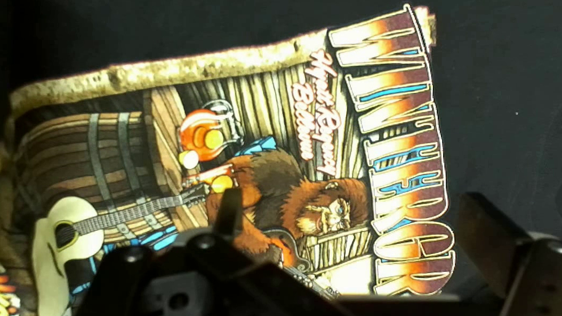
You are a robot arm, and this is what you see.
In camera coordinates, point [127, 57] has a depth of 0.192 m.
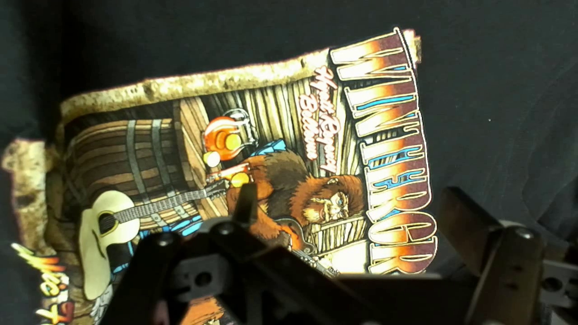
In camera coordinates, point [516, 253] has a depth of 0.098 m.
